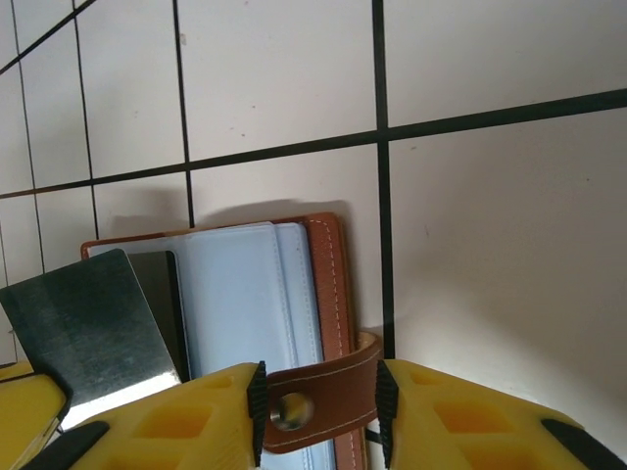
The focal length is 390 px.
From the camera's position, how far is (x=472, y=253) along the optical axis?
106mm

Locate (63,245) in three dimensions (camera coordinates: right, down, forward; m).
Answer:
(-0.179, 0.004, 0.275)

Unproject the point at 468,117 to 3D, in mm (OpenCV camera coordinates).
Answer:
(41, -32, 102)

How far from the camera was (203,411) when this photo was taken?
0.232 feet

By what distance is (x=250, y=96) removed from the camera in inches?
5.88

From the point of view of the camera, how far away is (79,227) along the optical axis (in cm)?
25.5

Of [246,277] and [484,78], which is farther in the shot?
[246,277]

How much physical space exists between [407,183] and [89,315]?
0.134 meters

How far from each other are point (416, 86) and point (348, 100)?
0.023m

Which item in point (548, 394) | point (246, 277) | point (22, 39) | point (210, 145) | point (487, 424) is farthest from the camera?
point (22, 39)

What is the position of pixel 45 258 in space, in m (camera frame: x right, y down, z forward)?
(-0.209, 0.015, 0.299)

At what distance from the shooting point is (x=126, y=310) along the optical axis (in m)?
0.157

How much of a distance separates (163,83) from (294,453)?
0.171 metres

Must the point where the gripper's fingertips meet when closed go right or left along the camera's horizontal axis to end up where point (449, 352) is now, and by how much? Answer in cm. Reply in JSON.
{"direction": "right", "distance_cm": 3.8}

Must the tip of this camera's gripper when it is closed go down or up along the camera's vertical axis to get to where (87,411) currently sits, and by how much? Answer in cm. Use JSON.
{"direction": "down", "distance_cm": 3.7}

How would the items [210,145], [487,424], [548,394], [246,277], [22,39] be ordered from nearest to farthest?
1. [487,424]
2. [548,394]
3. [246,277]
4. [210,145]
5. [22,39]

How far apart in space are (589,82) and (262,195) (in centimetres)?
10.6

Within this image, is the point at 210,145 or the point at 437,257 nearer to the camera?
the point at 437,257

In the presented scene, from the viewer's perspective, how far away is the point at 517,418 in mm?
63

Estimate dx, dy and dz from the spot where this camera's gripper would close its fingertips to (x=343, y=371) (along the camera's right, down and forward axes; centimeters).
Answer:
(0.6, 0.2, 1.3)

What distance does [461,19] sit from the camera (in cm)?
10.1

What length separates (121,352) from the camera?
158mm

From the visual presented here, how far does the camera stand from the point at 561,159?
9.1 cm

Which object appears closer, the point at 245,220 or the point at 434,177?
the point at 434,177

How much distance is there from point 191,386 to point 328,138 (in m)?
0.088

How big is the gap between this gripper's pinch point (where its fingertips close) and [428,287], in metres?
0.043
